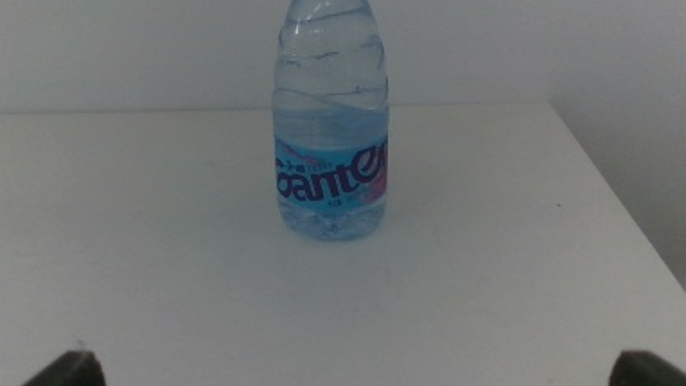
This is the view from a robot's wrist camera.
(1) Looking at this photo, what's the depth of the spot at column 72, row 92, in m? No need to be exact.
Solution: Roughly 0.62 m
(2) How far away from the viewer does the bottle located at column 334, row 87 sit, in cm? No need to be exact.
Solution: Roughly 42 cm
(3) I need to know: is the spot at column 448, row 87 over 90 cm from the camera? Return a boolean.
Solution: False
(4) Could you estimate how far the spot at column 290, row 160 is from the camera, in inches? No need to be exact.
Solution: Roughly 17 in
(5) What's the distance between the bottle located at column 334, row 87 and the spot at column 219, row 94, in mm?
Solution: Roughly 232 mm
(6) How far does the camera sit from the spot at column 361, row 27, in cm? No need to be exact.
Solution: Roughly 42 cm
